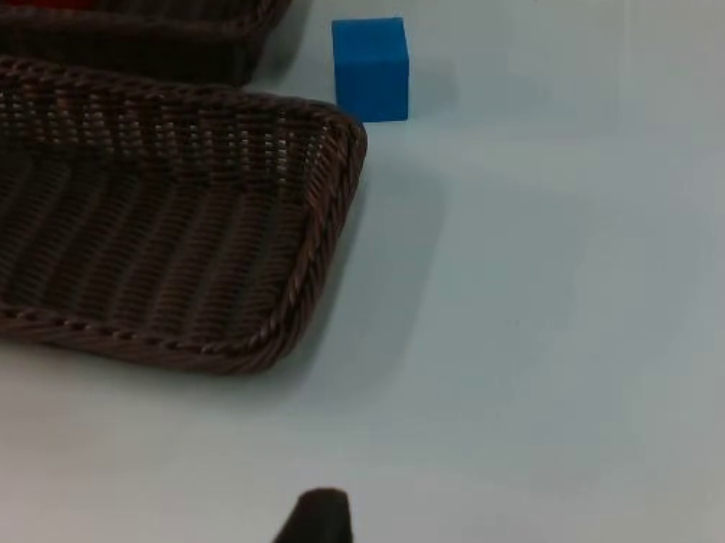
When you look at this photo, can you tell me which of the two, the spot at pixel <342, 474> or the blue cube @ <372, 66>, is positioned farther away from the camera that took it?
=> the blue cube @ <372, 66>
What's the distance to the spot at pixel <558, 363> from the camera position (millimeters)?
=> 468 mm
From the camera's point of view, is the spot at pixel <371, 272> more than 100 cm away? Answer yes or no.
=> no
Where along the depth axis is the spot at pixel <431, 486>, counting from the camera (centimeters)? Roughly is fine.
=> 42 cm
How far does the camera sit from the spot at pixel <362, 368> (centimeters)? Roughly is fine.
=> 47 cm
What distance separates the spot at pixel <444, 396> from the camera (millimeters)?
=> 455 mm
